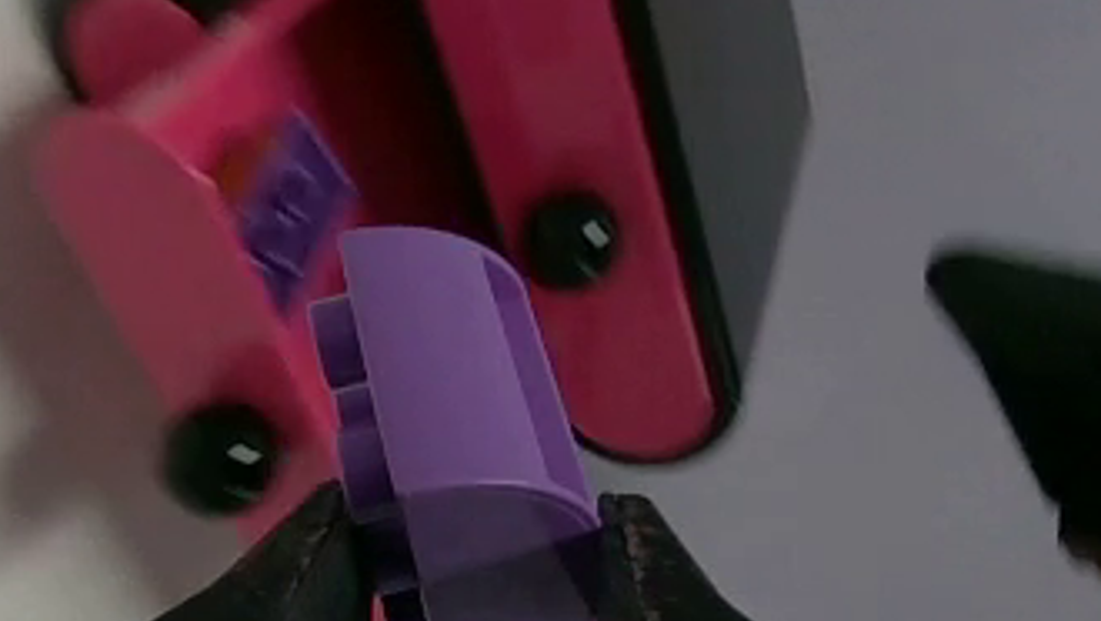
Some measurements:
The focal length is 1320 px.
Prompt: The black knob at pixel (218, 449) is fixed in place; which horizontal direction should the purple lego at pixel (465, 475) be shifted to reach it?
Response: left

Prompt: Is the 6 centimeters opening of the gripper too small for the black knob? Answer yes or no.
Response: no

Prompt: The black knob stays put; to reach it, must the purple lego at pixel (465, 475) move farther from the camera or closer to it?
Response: farther

